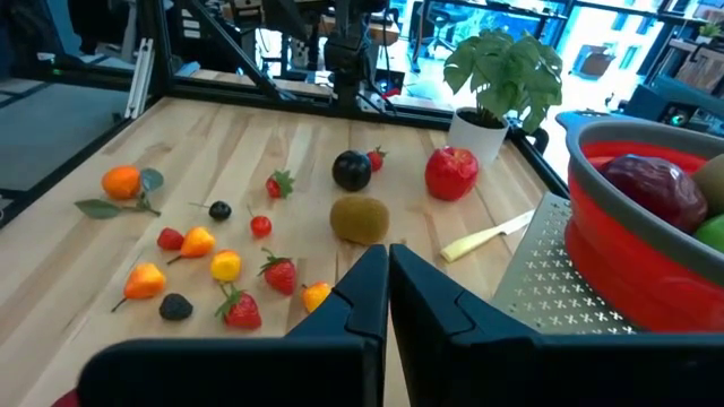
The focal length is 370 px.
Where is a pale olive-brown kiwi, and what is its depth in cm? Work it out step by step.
Location: (707, 176)
Edge pixels: (708, 161), (708, 211)
Size in the image = 211 - 161 = 50 px
Physical size ≈ 3.3 cm
Depth = focal length × physical size / size in the image = 370 × 3.3 / 50 = 24.4 cm
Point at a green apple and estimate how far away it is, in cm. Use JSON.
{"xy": [709, 232], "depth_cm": 20.5}
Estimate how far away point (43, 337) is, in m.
0.303
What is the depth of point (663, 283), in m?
0.181
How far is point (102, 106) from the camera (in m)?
2.447
